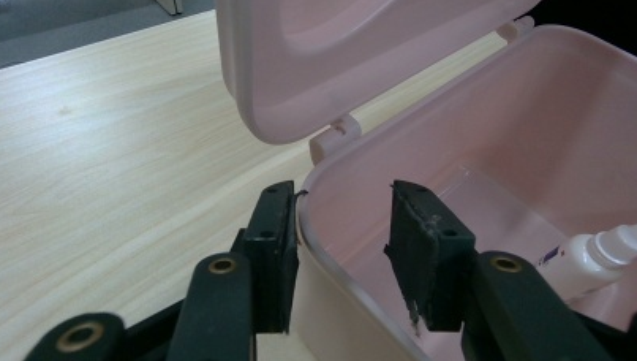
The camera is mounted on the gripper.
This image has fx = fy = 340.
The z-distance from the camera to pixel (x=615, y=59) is 193 mm.
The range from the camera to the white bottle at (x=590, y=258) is 195 mm.
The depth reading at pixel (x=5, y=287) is 200 mm.
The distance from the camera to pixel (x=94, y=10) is 1482 mm.
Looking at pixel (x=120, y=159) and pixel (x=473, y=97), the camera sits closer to pixel (x=473, y=97).
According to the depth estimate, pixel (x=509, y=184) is 284 mm from the camera.
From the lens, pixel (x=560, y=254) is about 207 mm away.
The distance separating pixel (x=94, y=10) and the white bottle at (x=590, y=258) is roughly 1891 mm.
